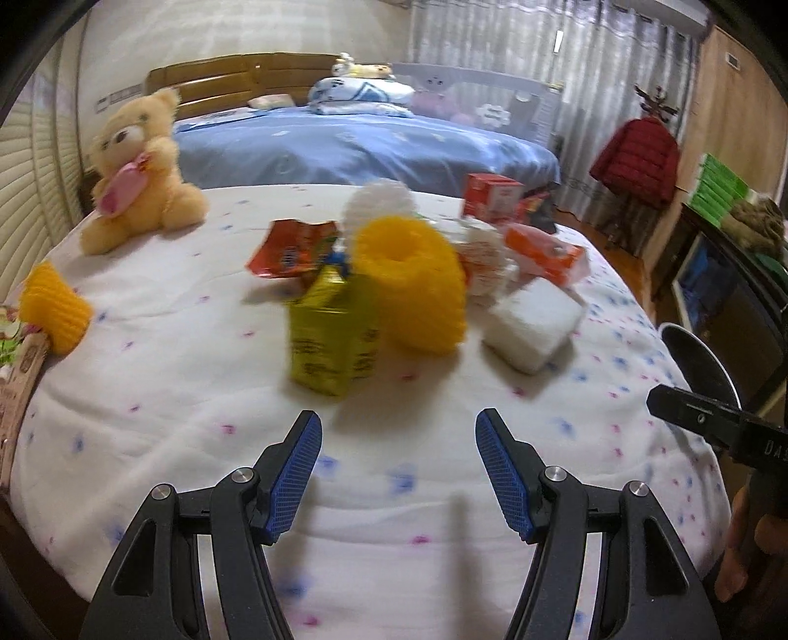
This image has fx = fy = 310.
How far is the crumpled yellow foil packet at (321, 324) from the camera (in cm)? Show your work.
True size ≈ 4.8 cm
Endpoints: (287, 326), (379, 323)
Size in the image = sqrt((379 - 287)^2 + (326 - 323)^2) = 92 px
Depth = focal length * true size / size in the image = 310 * 4.8 / 92 = 16.2 cm
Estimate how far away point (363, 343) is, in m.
0.16
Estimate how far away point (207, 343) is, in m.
0.19
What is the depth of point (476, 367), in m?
0.20
